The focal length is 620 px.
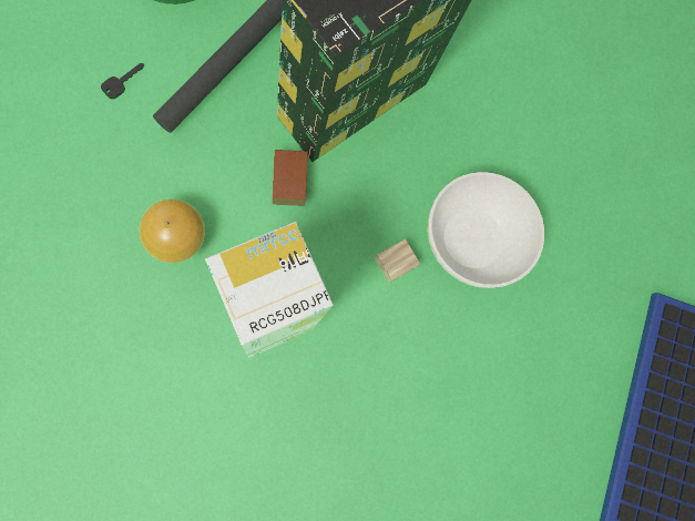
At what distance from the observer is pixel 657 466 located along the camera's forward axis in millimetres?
633

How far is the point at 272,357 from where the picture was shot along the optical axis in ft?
2.04

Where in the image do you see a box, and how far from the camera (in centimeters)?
(271, 288), 42.8 centimeters

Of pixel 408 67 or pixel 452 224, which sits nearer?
pixel 408 67

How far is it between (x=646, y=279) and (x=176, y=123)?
1.734ft

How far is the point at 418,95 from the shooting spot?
2.291 feet

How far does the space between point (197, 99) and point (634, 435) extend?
0.56m

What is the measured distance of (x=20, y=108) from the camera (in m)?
0.64

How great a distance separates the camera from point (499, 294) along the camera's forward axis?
66.5 cm

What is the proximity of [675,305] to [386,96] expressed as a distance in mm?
375

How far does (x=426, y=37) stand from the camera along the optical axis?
1.817 feet

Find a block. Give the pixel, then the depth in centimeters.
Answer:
(289,177), 63.4 centimeters

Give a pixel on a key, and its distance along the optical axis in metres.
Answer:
(118, 83), 0.652 metres

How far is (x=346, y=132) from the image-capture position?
65.2cm

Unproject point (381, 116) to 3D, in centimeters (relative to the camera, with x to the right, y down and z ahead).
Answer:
(3.8, -15.8, 68.8)

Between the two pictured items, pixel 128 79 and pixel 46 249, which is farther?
pixel 128 79

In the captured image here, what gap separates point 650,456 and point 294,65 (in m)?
0.51

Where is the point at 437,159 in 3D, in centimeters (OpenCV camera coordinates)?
(9.8, -11.1, 68.6)

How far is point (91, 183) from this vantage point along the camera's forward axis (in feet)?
2.07
